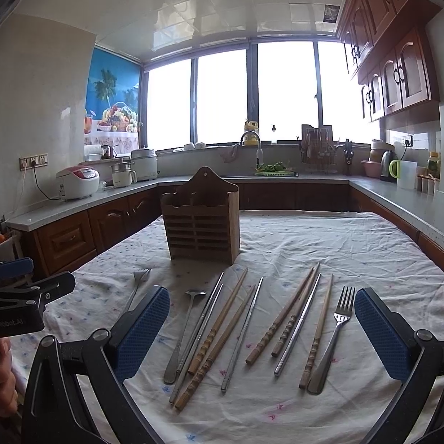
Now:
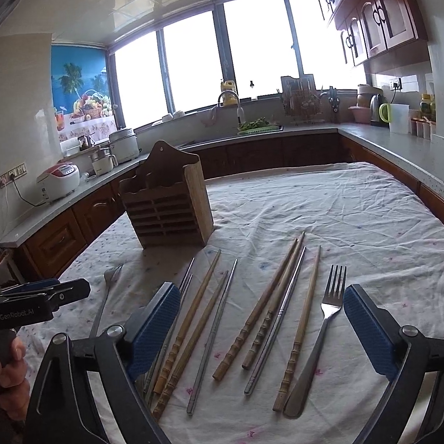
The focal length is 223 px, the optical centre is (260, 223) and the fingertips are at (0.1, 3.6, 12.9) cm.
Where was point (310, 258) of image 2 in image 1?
[324, 282]
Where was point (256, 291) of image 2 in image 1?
[281, 301]
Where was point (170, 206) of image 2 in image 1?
[208, 224]
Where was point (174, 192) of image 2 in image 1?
[215, 213]
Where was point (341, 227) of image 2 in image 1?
[350, 262]
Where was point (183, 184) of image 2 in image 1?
[225, 207]
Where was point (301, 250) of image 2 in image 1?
[317, 276]
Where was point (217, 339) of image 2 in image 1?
[248, 333]
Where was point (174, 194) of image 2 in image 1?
[215, 214]
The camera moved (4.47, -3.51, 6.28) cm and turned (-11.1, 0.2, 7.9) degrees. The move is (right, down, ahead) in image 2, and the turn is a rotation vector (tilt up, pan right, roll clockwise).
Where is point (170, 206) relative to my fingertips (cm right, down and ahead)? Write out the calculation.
In image 1: (208, 224)
Lens distortion: too large to triangulate
Depth by eye: about 34.2 cm
Right of the camera: about -14.8 cm
Down from the camera: about -2.8 cm
From the fingertips = (right, down, depth) - fingertips = (-14.8, -2.8, 34.2) - (0.1, 3.6, 12.9) = (-14.9, -6.4, 21.3) cm
Between the fingers? no
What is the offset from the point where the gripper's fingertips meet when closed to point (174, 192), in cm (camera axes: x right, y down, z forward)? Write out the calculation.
In image 1: (215, 213)
Lens distortion: too large to triangulate
Depth by eye: about 32.8 cm
Right of the camera: about -13.5 cm
Down from the camera: about -4.8 cm
From the fingertips = (right, down, depth) - fingertips = (-13.5, -4.8, 32.8) - (0.1, 3.6, 12.9) = (-13.6, -8.4, 19.9) cm
Between the fingers? no
